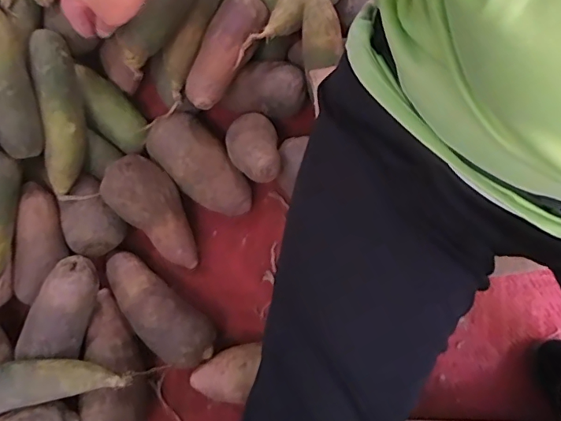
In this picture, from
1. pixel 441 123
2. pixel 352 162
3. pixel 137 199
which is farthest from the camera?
pixel 137 199

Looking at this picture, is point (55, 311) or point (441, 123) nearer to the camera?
point (441, 123)

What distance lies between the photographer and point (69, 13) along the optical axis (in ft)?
1.71

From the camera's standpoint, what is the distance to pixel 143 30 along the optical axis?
1.897 feet

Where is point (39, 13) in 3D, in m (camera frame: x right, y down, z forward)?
(-0.321, -0.263, 0.639)

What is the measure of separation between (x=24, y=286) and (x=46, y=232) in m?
0.07

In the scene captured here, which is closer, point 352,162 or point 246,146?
point 352,162

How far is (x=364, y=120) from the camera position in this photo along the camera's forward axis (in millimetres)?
372

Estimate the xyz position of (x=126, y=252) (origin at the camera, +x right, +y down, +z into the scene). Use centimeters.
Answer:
(-20.8, 5.7, 65.4)

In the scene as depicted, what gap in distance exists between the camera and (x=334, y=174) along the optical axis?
0.38 metres

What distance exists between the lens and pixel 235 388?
1.873ft

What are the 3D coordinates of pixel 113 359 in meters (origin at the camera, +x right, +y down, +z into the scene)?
(-0.203, 0.181, 0.589)

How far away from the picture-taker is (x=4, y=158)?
600 mm

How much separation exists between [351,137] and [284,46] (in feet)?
1.24

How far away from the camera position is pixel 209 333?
599mm

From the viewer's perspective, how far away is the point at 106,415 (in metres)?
0.57

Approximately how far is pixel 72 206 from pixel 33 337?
166 mm

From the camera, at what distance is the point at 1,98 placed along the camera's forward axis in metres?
0.57

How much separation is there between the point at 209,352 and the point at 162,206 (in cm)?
19.5

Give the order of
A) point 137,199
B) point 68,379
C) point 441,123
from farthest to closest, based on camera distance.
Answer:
point 137,199
point 68,379
point 441,123

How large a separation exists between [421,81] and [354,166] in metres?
0.09

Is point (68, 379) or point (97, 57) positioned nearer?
point (68, 379)

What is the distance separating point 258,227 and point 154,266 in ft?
0.51
